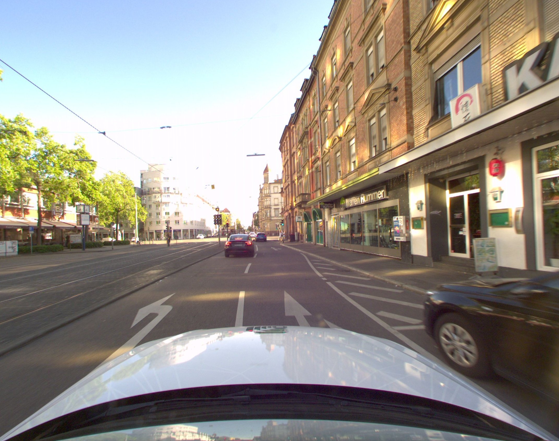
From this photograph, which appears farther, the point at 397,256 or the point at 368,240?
the point at 368,240

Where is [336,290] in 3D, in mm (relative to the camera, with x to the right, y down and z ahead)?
(1449, 1778, 6538)

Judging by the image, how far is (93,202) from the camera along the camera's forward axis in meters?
35.0

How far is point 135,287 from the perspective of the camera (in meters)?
6.67

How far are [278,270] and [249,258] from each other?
5.50 meters

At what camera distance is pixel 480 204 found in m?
7.56

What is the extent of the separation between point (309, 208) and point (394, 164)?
17.9 meters

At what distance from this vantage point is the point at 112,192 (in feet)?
136

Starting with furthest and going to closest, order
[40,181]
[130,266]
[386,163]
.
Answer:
1. [40,181]
2. [130,266]
3. [386,163]

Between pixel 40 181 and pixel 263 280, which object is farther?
pixel 40 181

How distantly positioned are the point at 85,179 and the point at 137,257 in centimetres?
2451

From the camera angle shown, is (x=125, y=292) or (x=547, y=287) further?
(x=125, y=292)

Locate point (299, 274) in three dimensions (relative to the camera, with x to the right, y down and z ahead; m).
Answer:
(0.67, 1.91, 8.97)

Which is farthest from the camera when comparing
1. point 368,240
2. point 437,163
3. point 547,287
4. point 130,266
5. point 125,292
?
point 368,240

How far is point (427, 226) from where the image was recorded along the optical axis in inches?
380

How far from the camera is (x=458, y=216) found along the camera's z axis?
972 centimetres

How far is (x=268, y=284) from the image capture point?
730 centimetres

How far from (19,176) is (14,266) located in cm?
1533

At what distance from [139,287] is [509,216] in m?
9.90

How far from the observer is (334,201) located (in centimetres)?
1908

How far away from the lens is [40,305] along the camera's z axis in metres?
5.05

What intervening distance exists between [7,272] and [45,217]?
26799 mm

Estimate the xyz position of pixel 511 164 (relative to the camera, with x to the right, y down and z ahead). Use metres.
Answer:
(5.79, -1.38, 6.82)
